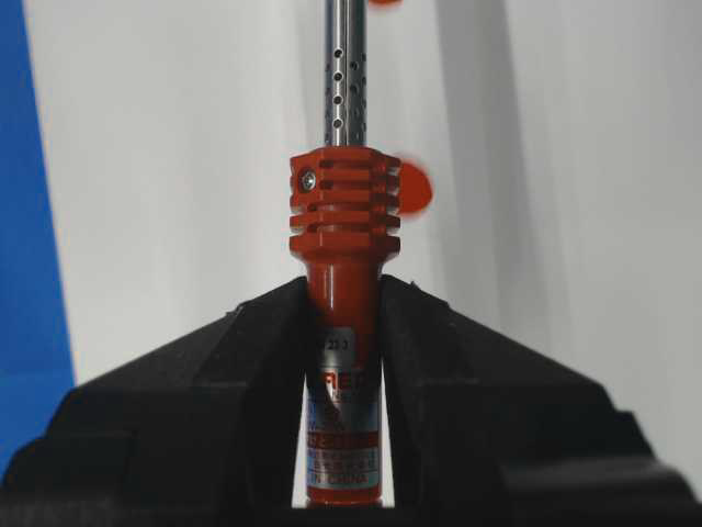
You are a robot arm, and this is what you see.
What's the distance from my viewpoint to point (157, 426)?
It's about 2.9in away.
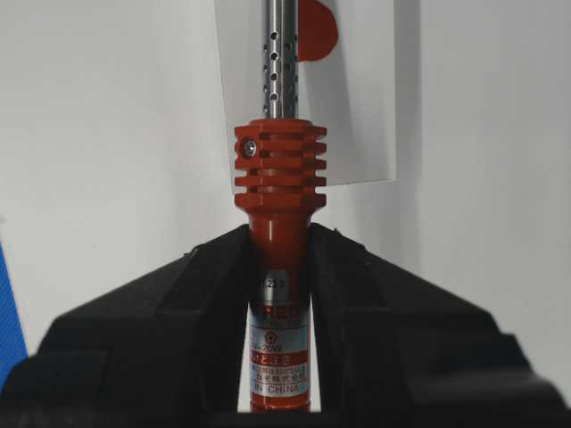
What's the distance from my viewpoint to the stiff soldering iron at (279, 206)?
It's about 5.7in away.
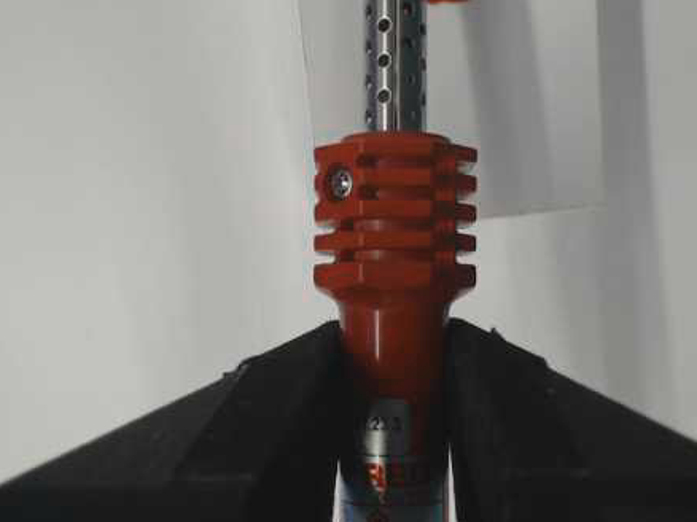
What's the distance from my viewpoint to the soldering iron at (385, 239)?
It's about 5.7in away.
